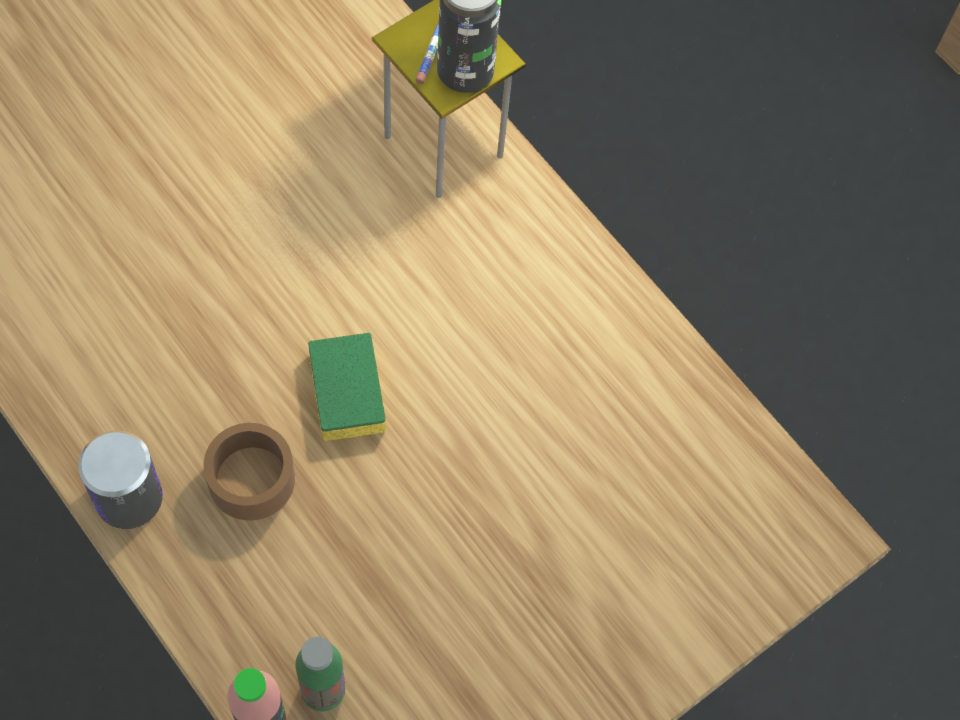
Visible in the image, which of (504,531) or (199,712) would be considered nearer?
(504,531)

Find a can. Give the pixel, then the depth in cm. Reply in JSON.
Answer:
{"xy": [121, 479], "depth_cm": 171.3}

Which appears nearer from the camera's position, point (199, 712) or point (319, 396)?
point (319, 396)

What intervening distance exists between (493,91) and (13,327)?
1.360 meters

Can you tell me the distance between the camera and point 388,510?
182.9 cm

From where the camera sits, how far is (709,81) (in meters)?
3.085

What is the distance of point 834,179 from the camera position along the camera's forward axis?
3007mm

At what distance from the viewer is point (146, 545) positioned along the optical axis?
70.83 inches

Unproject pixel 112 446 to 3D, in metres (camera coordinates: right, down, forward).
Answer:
(-0.382, 0.090, 1.728)

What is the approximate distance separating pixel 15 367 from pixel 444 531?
0.522 meters

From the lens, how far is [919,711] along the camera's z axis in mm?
2602

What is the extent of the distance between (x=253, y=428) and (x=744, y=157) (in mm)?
1478

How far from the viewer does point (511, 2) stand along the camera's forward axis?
123.61 inches

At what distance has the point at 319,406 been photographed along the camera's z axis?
184.0cm

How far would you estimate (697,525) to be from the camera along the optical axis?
183.8cm

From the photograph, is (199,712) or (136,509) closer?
(136,509)

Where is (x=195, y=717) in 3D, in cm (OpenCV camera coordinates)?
(-43.6, 54.8, 254.5)

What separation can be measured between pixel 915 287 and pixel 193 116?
143.8 cm
